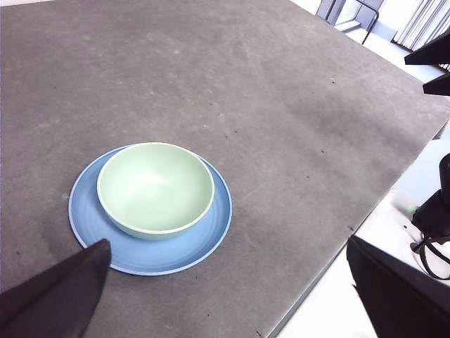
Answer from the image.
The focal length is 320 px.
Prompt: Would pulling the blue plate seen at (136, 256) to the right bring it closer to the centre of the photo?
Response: yes

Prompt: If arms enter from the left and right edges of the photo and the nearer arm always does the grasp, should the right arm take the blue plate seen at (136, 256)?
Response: no

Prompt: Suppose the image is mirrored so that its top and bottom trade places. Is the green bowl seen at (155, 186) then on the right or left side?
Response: left

